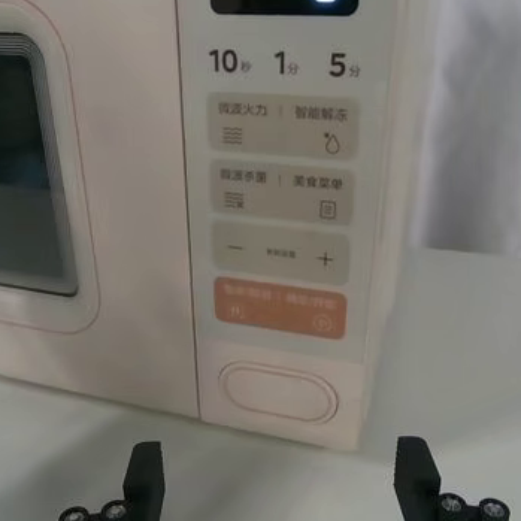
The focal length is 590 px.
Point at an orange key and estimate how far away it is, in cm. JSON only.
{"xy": [281, 308], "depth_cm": 25.3}
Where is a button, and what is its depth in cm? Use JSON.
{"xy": [281, 394], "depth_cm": 27.5}
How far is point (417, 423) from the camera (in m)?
0.318
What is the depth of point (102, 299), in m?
0.284
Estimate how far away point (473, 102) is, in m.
0.531
